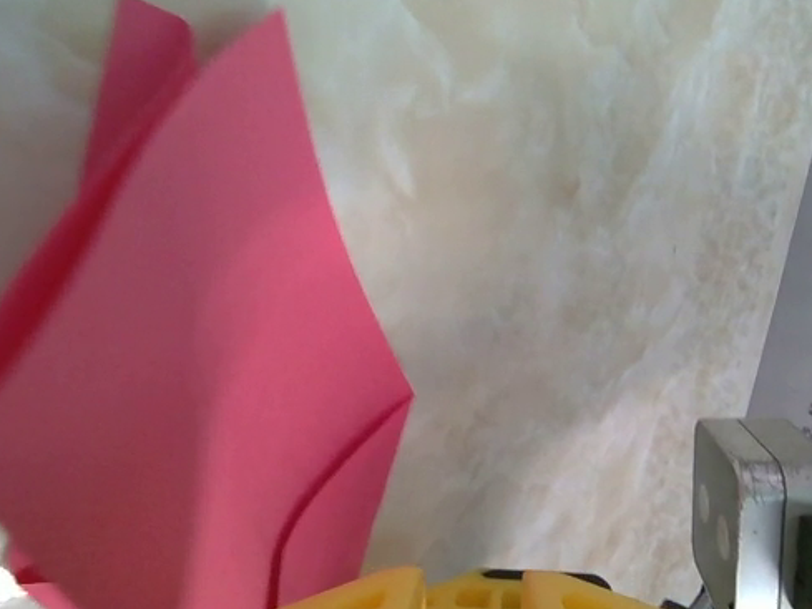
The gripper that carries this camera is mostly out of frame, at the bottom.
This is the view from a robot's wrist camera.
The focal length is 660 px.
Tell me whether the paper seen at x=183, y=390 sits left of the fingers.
yes
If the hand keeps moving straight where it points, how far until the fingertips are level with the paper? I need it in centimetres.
3.9 centimetres
